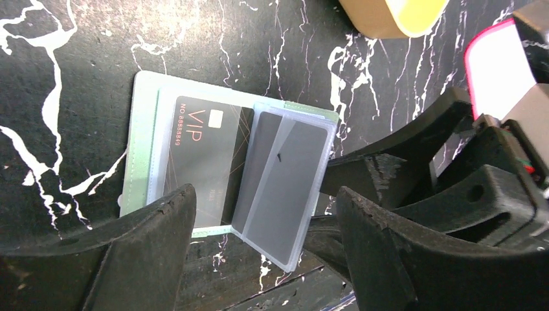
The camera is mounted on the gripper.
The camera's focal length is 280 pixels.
Counting only the direction the gripper points, the black credit card at column 212, row 123 is ahead of the jaw tips by 2 in.
